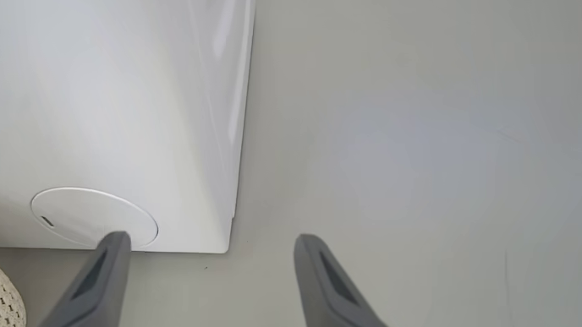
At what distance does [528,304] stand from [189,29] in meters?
0.333

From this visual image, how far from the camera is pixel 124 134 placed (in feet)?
0.769

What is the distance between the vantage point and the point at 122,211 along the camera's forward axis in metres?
0.309

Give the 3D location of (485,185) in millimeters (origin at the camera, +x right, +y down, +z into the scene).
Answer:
(179, 21, 432)

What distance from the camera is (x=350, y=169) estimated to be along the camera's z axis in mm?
445

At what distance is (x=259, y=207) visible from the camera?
41.9cm

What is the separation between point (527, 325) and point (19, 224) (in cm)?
42.4

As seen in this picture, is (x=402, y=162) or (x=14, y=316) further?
(x=402, y=162)

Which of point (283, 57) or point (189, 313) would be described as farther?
point (283, 57)

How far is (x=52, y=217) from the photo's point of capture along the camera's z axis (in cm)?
31.7

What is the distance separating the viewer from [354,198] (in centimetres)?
42.6

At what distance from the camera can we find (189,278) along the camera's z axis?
37.3 cm

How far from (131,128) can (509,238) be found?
33.5 centimetres

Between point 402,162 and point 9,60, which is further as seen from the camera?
point 402,162

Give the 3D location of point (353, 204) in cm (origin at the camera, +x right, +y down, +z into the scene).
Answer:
(5.8, 3.9, 42.1)

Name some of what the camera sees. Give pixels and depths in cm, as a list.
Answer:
- white washing machine (39,42): 17.9 cm

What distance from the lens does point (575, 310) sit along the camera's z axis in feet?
1.184

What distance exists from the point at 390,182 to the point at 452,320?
136mm
